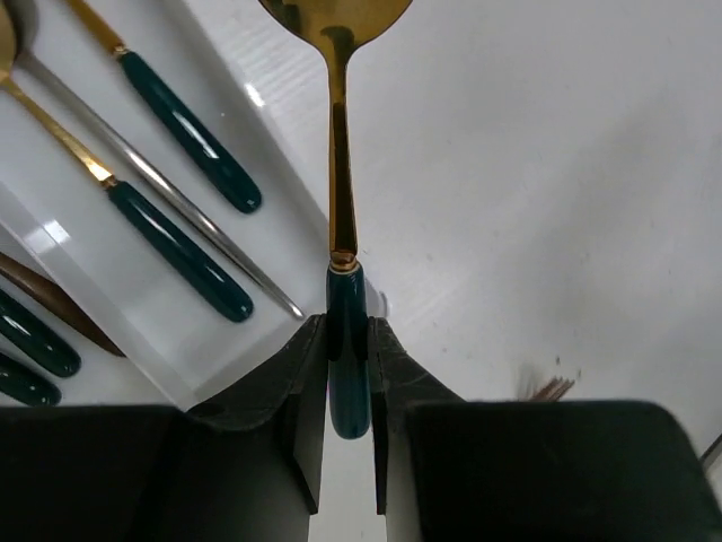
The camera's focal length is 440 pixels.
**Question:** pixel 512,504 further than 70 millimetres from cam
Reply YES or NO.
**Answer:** NO

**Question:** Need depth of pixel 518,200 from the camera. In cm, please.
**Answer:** Somewhere near 27.8 centimetres.

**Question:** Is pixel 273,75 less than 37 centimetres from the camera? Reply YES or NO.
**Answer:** YES

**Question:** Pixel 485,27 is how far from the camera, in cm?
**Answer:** Maybe 24.9 centimetres.

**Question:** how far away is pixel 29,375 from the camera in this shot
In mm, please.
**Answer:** Close to 184 millimetres.

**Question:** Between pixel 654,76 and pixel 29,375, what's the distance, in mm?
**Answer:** That's roughly 405 millimetres.

